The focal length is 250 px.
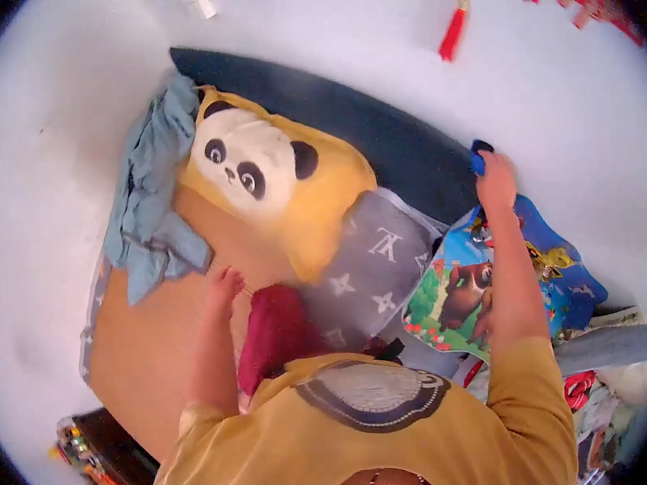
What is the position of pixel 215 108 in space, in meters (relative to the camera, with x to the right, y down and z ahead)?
(-0.377, -0.469, 0.718)

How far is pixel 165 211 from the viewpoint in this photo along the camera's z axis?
842 mm

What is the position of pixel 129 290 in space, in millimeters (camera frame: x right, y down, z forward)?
(-929, 236, 909)

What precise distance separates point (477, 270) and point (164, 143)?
47.21 inches

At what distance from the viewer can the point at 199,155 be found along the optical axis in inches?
30.08

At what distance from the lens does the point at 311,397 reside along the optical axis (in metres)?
0.237

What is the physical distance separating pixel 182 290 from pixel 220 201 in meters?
0.412

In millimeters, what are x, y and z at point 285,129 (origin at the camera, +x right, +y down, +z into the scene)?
(-113, -342, 694)

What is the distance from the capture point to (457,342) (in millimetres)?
669

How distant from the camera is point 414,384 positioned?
26.0 centimetres

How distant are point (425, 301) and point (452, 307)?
0.321 feet

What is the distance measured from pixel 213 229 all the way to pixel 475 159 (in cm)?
84.3

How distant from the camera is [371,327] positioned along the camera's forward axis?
81.4 centimetres

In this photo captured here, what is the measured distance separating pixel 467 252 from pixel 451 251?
58mm

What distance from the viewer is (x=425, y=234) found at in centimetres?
79.0

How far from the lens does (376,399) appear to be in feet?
0.786

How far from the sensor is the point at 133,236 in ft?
2.856
